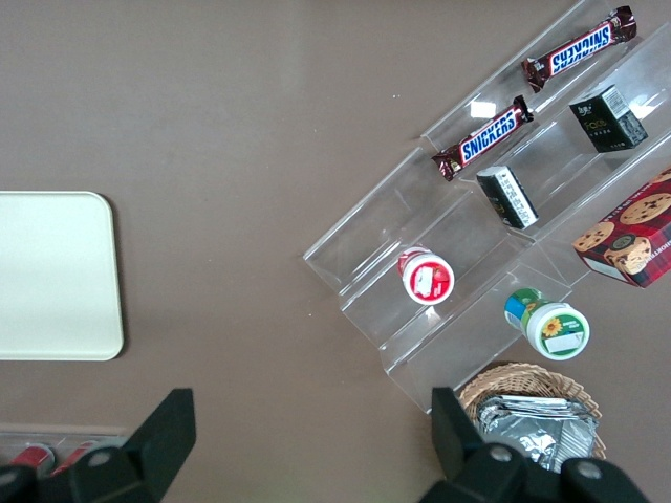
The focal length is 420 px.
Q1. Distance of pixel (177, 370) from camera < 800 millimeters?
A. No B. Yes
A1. B.

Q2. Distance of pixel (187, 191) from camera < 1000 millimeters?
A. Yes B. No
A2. A.

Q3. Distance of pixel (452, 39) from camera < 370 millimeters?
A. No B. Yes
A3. A.

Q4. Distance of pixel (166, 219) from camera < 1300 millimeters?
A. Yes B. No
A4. A.

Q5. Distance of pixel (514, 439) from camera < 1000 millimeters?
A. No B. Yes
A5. B.

